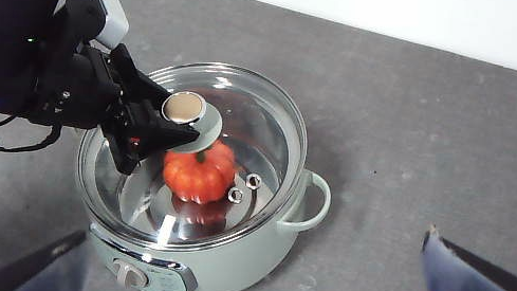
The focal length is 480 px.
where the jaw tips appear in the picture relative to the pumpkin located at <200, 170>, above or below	below
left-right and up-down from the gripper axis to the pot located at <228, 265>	1 in left, 8 in down
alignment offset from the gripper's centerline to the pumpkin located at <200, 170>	2 in left, 5 in down
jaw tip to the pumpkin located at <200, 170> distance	15 in
